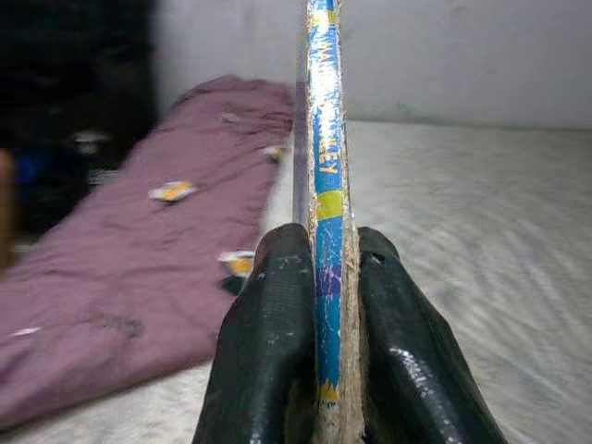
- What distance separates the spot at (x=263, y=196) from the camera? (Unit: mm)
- 891mm
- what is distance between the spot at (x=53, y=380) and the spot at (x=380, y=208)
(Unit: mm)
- 681mm
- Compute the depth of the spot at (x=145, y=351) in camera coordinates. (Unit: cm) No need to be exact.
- 49cm
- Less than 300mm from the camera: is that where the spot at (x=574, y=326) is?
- No
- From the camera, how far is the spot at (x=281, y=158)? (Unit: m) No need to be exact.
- 1.09m
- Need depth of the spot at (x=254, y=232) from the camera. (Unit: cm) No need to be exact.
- 76cm
